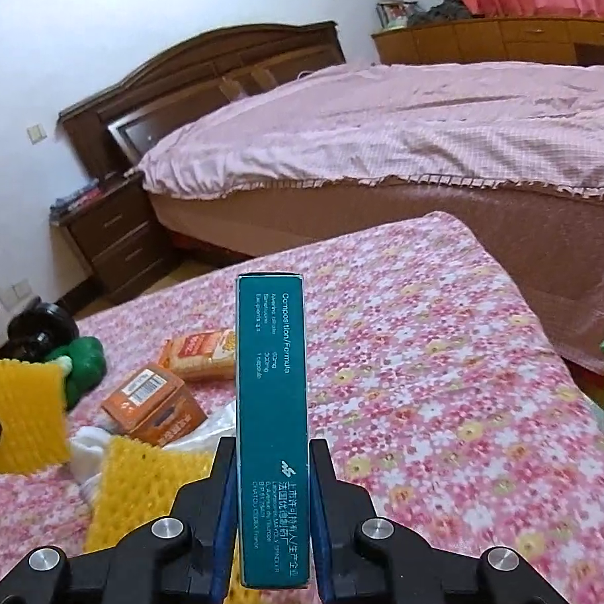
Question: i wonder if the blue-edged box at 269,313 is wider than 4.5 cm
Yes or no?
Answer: No

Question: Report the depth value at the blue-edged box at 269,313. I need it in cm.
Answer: 11.0 cm

